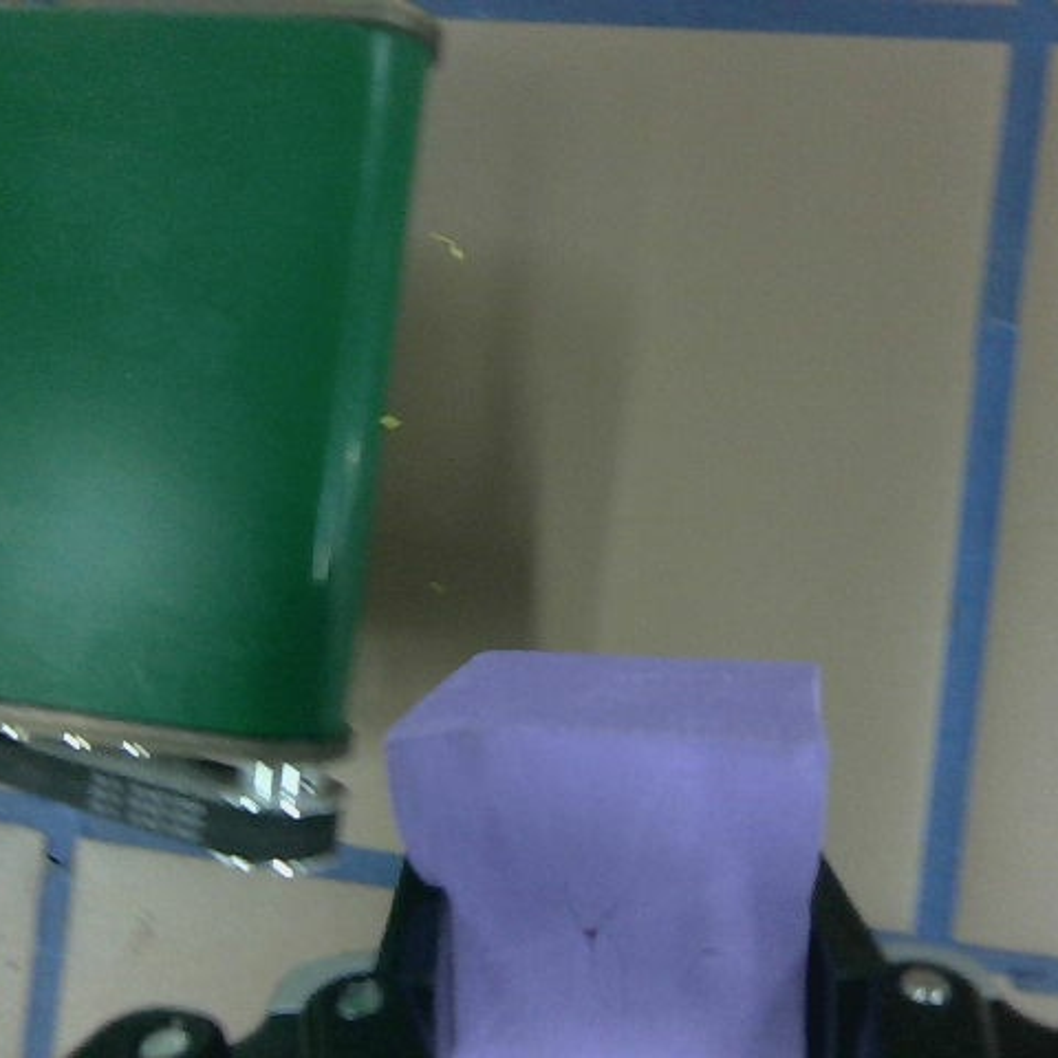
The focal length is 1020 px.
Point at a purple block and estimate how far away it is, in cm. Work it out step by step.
Pixel: (613, 814)
Edges: (408, 855), (818, 855)
Apparent size = 818 - 408 = 410 px
True size ≈ 5.4 cm
Distance = focal length · true size / apparent size = 1020 · 5.4 / 410 = 13.4 cm
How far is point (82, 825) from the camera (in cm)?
29.2
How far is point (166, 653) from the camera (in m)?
0.203
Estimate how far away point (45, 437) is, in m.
0.208
